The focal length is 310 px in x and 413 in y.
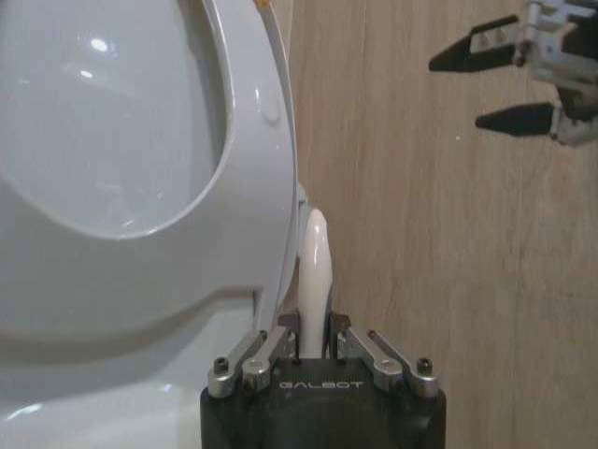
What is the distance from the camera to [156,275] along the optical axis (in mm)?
252

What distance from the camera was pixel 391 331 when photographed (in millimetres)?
598

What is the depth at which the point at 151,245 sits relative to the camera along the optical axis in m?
0.248

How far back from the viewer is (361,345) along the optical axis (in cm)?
13.6

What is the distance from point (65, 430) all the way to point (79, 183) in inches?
6.02

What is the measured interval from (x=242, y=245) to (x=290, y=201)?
2.93 inches

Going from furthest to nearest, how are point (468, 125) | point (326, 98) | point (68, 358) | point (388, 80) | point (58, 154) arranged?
point (326, 98) > point (388, 80) > point (468, 125) > point (58, 154) > point (68, 358)

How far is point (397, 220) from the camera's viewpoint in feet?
1.972

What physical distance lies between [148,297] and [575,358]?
21.03 inches

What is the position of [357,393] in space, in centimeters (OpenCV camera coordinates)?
(2.0, 4.6, 11.2)

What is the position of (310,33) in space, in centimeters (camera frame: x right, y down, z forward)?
(2.1, -39.3, 82.4)

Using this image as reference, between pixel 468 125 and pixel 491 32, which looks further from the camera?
pixel 468 125

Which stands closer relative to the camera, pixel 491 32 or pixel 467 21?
pixel 491 32

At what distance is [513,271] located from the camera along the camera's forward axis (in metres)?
0.466

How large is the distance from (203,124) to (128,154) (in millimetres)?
84

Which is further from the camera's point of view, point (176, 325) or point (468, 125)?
point (468, 125)

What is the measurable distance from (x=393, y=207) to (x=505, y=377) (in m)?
0.282

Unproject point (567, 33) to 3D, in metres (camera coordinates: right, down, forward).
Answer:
(0.162, -0.088, 0.185)

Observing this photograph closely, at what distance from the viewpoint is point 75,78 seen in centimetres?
28.4

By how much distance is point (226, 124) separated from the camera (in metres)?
0.319

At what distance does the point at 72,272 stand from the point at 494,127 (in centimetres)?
38.5

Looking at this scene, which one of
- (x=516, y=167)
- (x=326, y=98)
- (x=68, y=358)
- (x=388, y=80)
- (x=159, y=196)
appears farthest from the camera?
(x=326, y=98)

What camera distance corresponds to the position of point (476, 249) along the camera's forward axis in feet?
1.648
